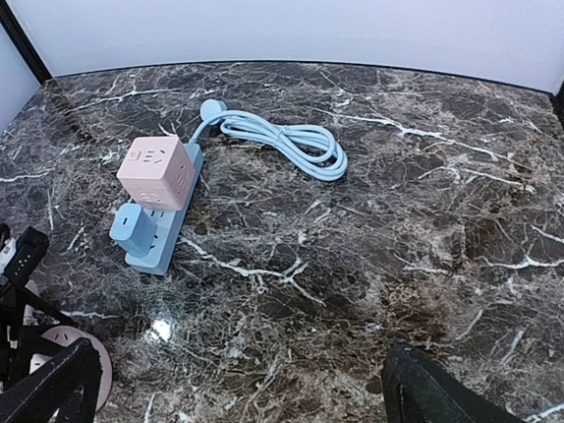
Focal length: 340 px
Input: The pink cube at pixel (x=153, y=168): move left or right to align with the gripper? Answer in JSON.
Output: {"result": "right"}
Input: Is the gripper to the right or left of the blue power strip at pixel (x=170, y=234) in the image? Answer in JSON.
Output: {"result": "right"}
Input: Would the gripper's fingertips be past the pink cube at pixel (x=153, y=168) after a 0.13 m push forward? Answer in JSON.
Output: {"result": false}
Input: If someone slid the blue power strip at pixel (x=170, y=234) over to the pink cube at pixel (x=153, y=168), would it travel up or down in the frame? Answer in JSON.
Output: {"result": "up"}
